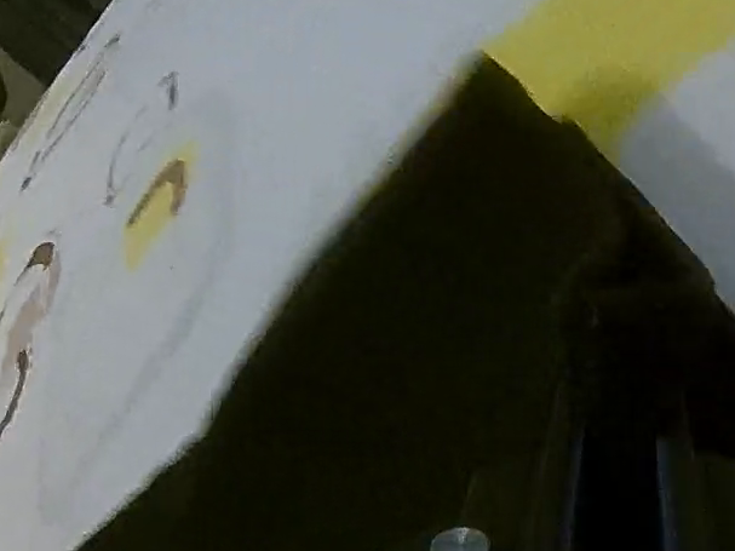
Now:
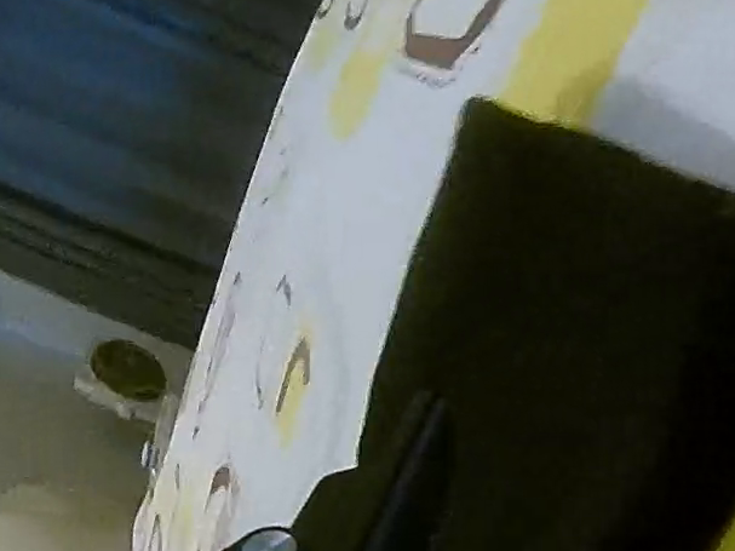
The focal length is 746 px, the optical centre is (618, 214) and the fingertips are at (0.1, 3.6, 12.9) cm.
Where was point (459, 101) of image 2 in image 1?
[453, 17]
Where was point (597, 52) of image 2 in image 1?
[643, 63]
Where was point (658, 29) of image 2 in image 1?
[726, 85]
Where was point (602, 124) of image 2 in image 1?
[630, 156]
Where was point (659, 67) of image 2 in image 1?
[716, 129]
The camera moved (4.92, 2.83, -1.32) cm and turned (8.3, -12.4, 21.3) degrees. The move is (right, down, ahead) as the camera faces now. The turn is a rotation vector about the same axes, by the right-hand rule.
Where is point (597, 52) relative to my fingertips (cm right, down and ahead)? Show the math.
In image 1: (643, 63)
Lens distortion: small
Without the rotation = (643, 63) rotated by (-8.3, 12.4, -21.3) degrees = (765, 140)
Shift in x = 765 - 597 = 168 px
Pixels from centre = 765 - 618 = 147 px
Depth = (focal length * move right - pixels from centre * move ahead) / shift = (746 * 4.92 - 147 * (-1.32)) / 168 = (3670.32 - (-194.04)) / 168 = 3864.36 / 168 = 23.0 cm
Right of the camera = (x - centre x) * depth / focal length = (597 - 618) * 23.0 / 746 = -0.6 cm
Down from the camera = (y - centre y) * depth / focal length = (52 - 214) * 23.0 / 746 = -5.0 cm
From the fingertips = (right, down, depth) - fingertips = (-0.6, -5.0, 23.0) - (0.1, 3.6, 12.9) = (-0.7, -8.6, 10.1) cm
Would closing now pinch that exact spot? no
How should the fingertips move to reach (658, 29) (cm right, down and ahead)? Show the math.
In image 1: (726, 85)
Lens distortion: small
Without the rotation = (726, 85) rotated by (-8.3, 12.4, -21.3) degrees = (854, 127)
Shift in x = 854 - 658 = 196 px
Pixels from centre = 854 - 618 = 236 px
Depth = (focal length * move right - pixels from centre * move ahead) / shift = (746 * 4.92 - 236 * (-1.32)) / 196 = (3670.32 - (-311.52)) / 196 = 3981.84 / 196 = 20.3 cm
Right of the camera ≈ 1.1 cm
Down from the camera ≈ -5.2 cm
From the fingertips = (right, down, depth) - fingertips = (1.1, -5.2, 20.3) - (0.1, 3.6, 12.9) = (1.0, -8.8, 7.4) cm
Would closing now pinch that exact spot? no
